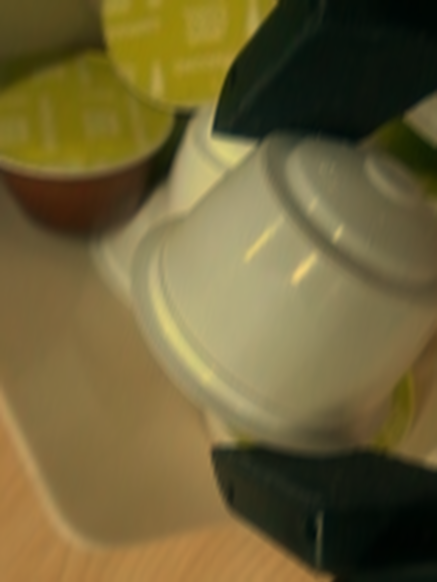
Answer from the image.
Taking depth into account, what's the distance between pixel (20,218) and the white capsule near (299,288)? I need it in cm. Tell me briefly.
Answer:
~11.3 centimetres
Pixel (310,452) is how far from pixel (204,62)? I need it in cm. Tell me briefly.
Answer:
They're about 10.4 centimetres apart.
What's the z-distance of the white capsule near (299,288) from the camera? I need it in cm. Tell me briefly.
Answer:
It's roughly 8.2 centimetres from the lens.
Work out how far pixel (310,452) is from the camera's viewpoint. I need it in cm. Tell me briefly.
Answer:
Depth: 9.2 centimetres.
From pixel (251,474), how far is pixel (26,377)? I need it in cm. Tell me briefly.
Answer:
Just about 7.0 centimetres.
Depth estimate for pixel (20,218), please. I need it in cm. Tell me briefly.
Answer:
17.2 centimetres or so.
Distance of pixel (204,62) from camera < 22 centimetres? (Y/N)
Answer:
Y
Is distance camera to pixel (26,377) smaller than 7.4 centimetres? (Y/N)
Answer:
N
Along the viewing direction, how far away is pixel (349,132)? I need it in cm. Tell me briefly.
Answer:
About 9.6 centimetres from the camera.
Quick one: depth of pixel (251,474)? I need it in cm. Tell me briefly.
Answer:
It's about 8.5 centimetres away.
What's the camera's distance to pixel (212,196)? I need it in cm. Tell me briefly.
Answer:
The depth is 9.4 centimetres.
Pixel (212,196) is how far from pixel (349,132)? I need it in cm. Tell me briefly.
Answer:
They're about 2.3 centimetres apart.
